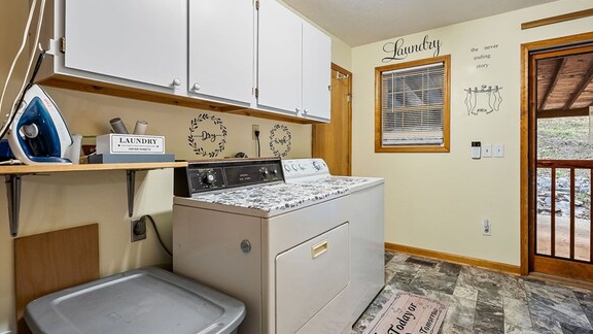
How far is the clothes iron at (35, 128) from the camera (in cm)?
98.0
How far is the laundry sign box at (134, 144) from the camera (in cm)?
113.0
